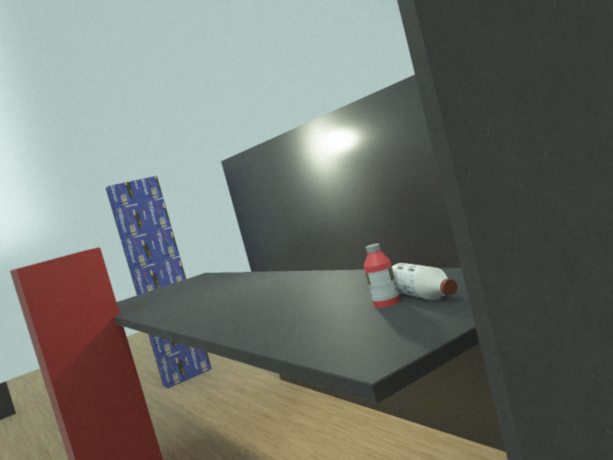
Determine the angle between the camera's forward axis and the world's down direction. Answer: About 85°.
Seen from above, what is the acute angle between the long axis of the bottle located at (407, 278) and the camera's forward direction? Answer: About 16°.
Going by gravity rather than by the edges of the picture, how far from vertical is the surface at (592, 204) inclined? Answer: About 0°.
